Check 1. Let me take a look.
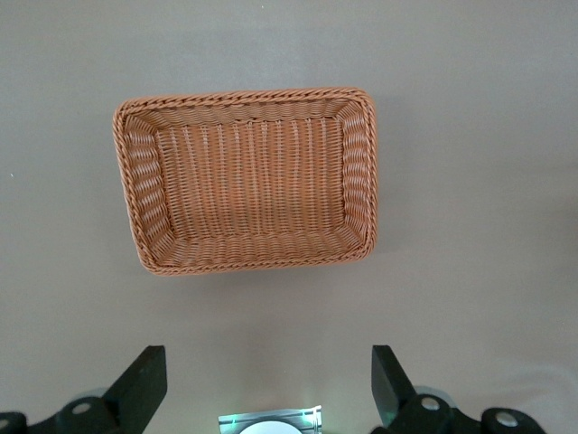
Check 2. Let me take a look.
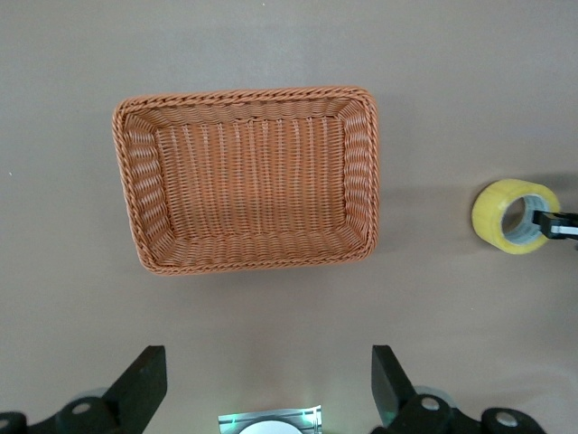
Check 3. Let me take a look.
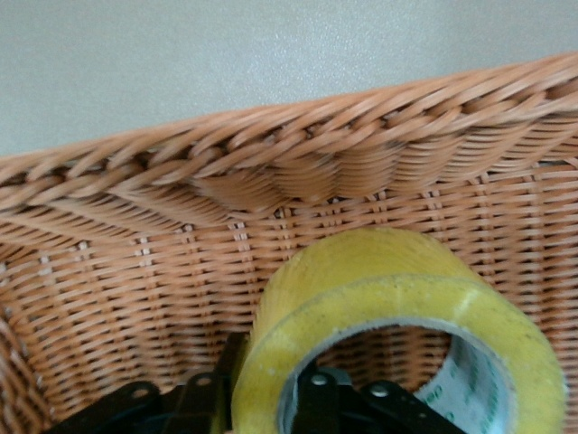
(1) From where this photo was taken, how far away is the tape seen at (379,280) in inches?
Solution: 4.0
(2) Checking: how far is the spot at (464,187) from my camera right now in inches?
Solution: 5.9
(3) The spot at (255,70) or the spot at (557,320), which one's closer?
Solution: spot at (255,70)
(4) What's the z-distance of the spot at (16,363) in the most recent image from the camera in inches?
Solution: 6.5
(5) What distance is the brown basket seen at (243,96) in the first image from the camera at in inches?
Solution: 17.7
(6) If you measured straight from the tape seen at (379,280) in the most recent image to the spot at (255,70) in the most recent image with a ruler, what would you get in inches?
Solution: 3.8
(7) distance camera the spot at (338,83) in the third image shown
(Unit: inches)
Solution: 5.6
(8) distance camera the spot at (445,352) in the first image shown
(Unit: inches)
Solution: 25.5
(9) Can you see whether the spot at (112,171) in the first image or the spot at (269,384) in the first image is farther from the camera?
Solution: spot at (269,384) in the first image
